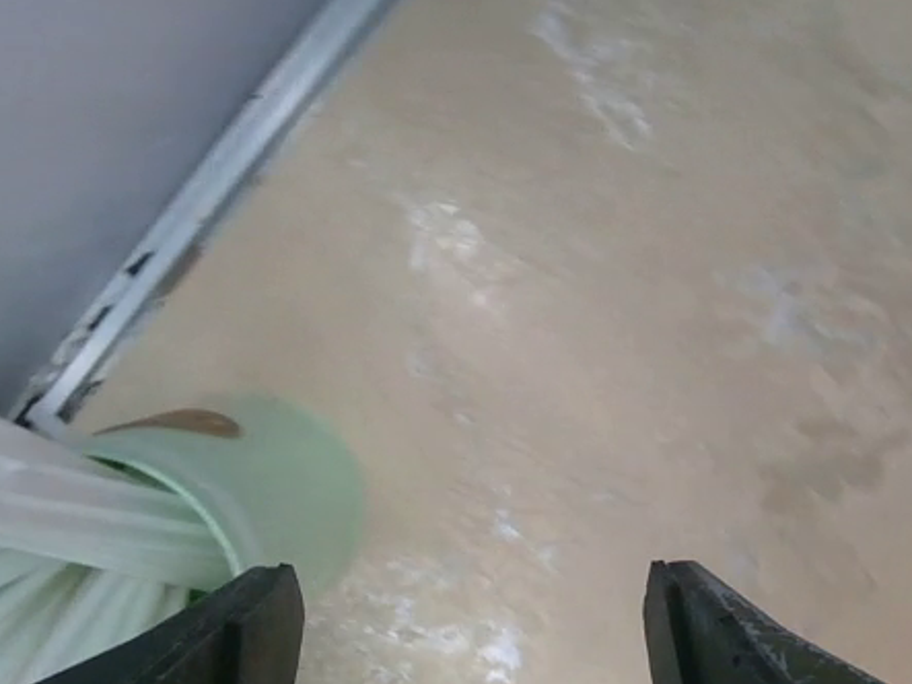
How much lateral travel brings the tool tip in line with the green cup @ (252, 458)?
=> It's 9.2 centimetres left.
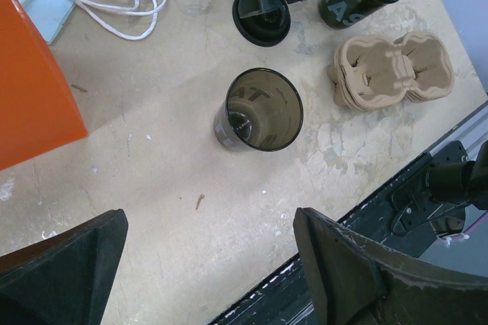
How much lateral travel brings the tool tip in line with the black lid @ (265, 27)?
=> It's 6.2 centimetres right.
